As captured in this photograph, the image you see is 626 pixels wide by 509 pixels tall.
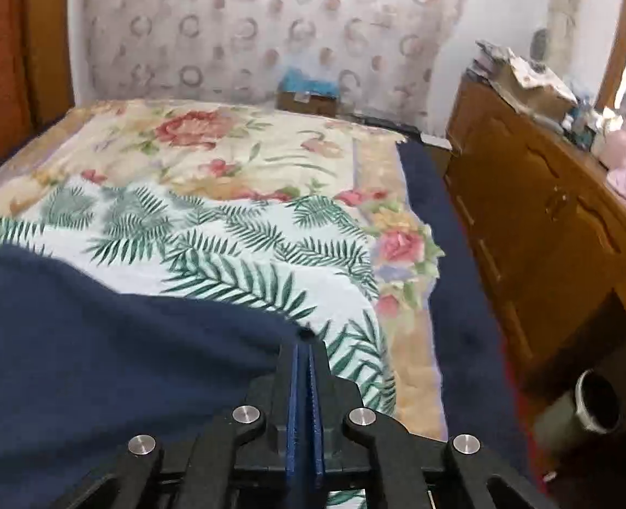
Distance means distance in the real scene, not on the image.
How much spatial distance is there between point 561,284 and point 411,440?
1.14 m

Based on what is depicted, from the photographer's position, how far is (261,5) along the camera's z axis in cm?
143.7

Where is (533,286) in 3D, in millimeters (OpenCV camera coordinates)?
(800, 112, 1030)

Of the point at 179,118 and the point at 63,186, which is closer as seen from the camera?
the point at 63,186

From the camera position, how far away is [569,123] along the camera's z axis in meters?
1.05

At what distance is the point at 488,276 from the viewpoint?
4.381ft

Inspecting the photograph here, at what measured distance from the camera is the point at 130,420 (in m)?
0.12

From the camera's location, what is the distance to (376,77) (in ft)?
5.51

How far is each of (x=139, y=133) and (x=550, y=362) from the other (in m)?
1.58

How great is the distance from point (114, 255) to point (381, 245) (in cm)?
56.3

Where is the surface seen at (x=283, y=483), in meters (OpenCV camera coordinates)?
(-0.006, 0.049, 0.061)

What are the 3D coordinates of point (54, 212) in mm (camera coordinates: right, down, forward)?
(-587, -100, 601)

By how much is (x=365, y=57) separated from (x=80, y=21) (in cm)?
178.5

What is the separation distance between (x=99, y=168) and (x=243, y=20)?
1260mm

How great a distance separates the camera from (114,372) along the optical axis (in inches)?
5.14

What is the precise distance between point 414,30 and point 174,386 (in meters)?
1.95

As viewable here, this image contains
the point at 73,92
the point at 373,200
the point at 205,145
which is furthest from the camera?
the point at 73,92

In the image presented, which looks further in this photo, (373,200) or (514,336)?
(514,336)

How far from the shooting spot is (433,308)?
0.59 meters

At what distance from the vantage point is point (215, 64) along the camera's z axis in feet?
5.42

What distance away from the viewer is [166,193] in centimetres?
70.0

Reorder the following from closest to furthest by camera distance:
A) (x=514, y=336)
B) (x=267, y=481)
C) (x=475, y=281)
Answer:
(x=267, y=481)
(x=475, y=281)
(x=514, y=336)

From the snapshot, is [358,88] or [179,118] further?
[358,88]
